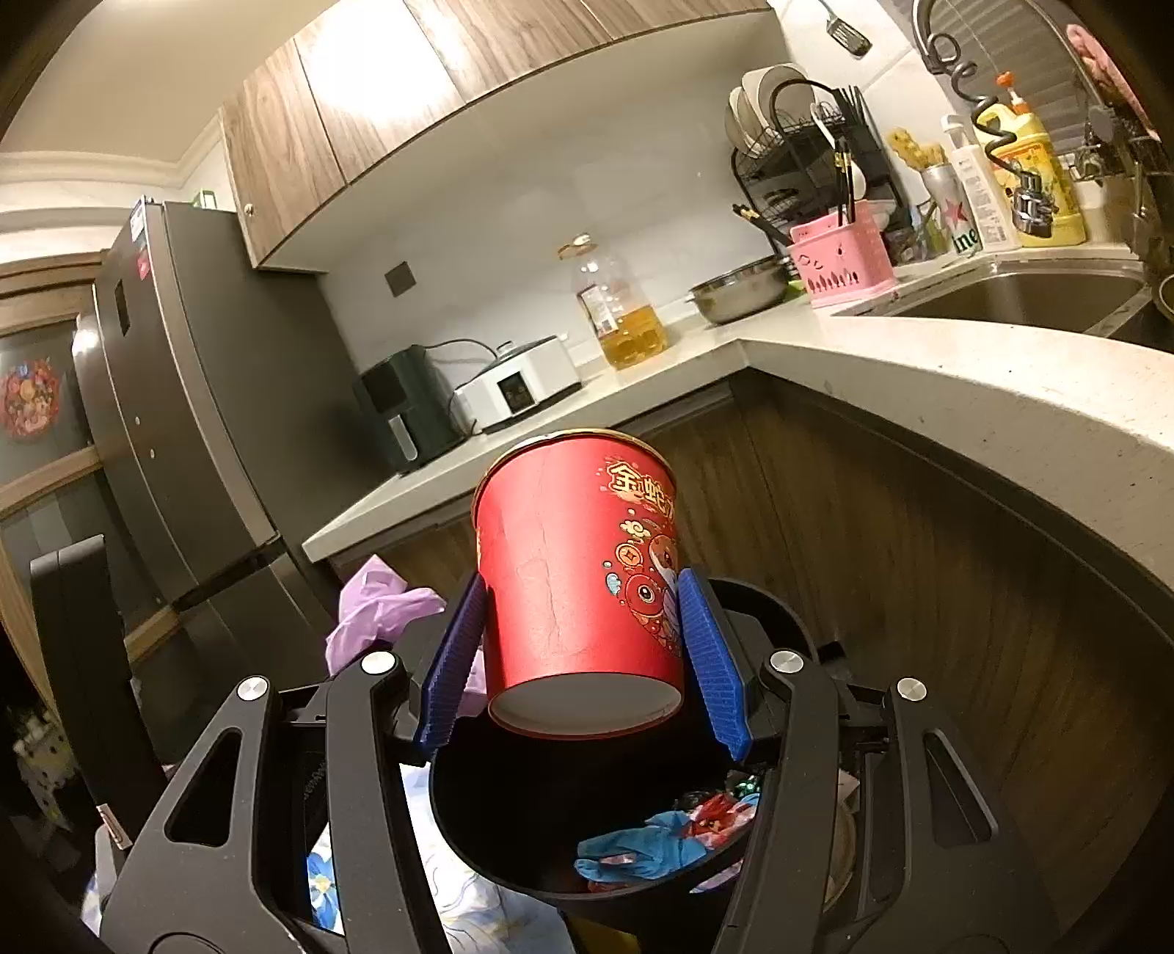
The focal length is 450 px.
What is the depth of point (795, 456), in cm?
68.0
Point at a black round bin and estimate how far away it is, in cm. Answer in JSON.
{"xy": [515, 803], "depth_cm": 24.3}
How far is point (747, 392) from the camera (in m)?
0.684
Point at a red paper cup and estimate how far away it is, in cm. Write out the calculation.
Position in the image: (572, 514)
Opposite edges: (489, 588), (676, 579)
Apparent size = sqrt((676 - 489)^2 + (588 - 579)^2) = 187 px
Physical size: about 5.0 cm
Distance from the camera = focal length * physical size / apparent size = 450 * 5.0 / 187 = 12.0 cm
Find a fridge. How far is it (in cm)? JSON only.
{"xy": [230, 428], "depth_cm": 74.9}
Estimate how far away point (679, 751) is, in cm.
33.2
